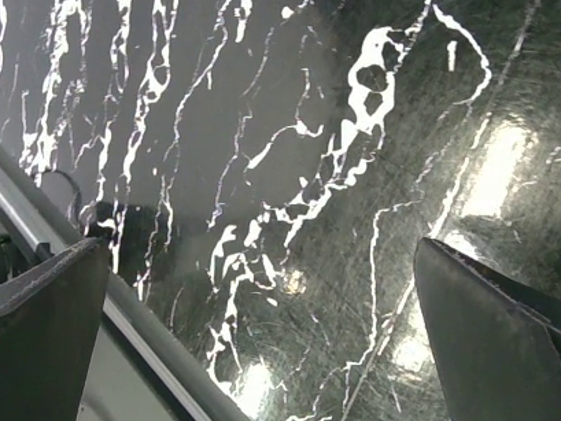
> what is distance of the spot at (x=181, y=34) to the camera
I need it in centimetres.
Roughly 31.3 cm.
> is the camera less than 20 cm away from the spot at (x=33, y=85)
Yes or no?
no
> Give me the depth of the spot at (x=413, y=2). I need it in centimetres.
It's 21.1 cm away.
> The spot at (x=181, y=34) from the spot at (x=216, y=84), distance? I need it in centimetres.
About 4.6 cm, straight-line.
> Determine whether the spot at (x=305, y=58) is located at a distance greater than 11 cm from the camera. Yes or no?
yes
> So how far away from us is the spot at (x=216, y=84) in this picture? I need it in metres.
I'd estimate 0.293 m.
